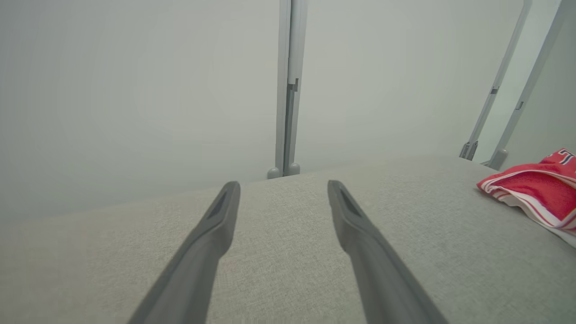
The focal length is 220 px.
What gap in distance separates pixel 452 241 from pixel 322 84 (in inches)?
19.06

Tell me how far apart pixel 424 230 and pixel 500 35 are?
97.0cm

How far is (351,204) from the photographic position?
8.7 cm

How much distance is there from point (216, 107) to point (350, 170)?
1.090 ft

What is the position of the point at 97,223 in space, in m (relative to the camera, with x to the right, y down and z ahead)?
(-0.232, 0.082, 0.266)

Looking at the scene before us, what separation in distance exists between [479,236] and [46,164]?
730 mm

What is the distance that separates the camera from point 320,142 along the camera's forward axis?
0.70 metres

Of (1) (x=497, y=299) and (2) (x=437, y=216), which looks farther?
(2) (x=437, y=216)

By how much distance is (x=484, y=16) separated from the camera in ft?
2.32

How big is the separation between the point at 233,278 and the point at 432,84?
2.864ft

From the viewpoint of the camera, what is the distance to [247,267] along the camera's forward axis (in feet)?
0.68

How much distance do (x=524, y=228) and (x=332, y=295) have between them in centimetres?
29.2

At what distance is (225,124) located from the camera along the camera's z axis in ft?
1.78

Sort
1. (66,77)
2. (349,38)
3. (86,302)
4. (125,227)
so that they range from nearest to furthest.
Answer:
1. (86,302)
2. (125,227)
3. (66,77)
4. (349,38)

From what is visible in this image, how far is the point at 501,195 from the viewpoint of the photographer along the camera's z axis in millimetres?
326

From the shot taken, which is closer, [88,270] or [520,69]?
[88,270]

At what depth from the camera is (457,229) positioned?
0.875 feet

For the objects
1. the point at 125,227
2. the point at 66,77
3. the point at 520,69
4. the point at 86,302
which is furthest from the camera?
the point at 520,69

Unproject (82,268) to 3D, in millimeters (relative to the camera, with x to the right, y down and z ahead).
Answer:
(-194, 106, 202)

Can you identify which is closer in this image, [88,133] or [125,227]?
[125,227]

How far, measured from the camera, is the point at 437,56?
712 mm

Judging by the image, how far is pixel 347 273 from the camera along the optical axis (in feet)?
0.67

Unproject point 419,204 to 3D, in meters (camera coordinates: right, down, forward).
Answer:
(0.191, 0.068, 0.314)
